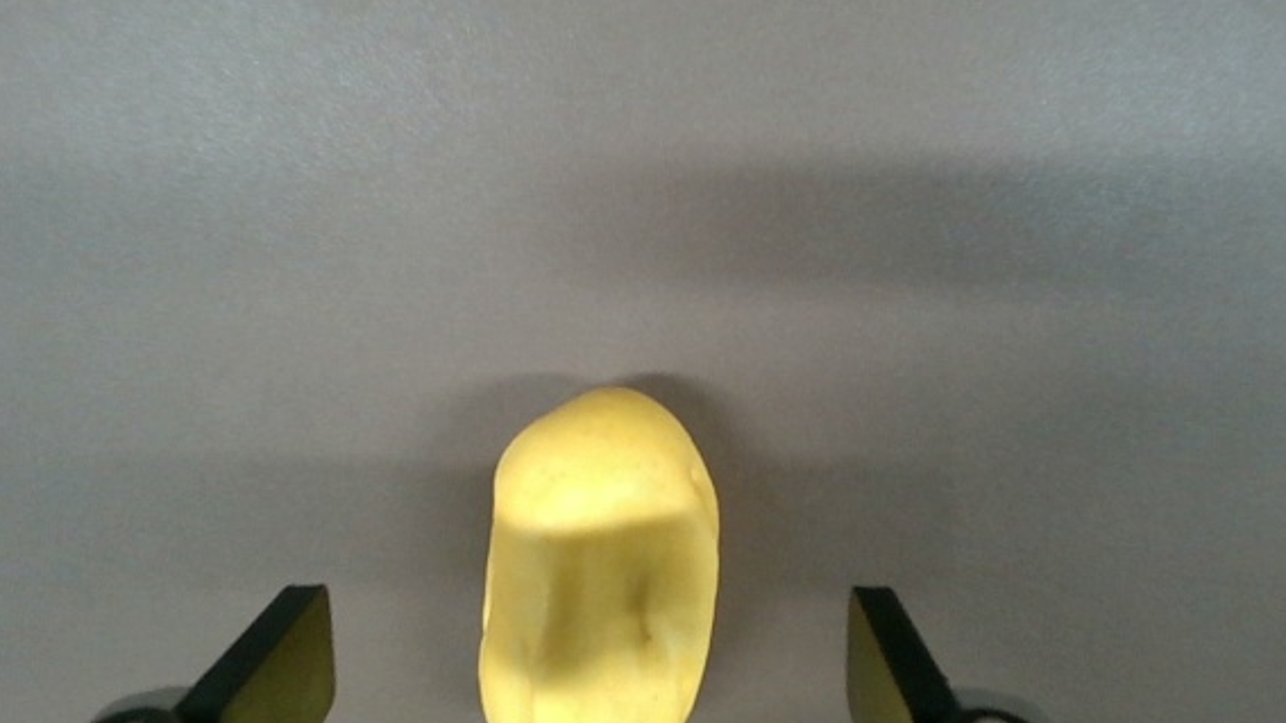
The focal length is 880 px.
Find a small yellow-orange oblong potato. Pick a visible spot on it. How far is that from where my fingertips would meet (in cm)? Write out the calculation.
Where the fingertips would meet: pixel (591, 645), depth ~ 16.4 cm
Small yellow-orange oblong potato: pixel (606, 517), depth ~ 16.9 cm
Forward = object depth - fingertip depth = 16.9 - 16.4 = 0.5 cm
Right of the fingertips ~ 0.3 cm
Down from the fingertips ~ -2.3 cm
Total distance = sqrt(forward**2 + right**2 + down**2) = sqrt(0.5**2 + 0.3**2 + (-2.3)**2) = 2.4 cm
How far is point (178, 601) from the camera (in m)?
0.23
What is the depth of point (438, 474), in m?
0.22
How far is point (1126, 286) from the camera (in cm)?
20.8
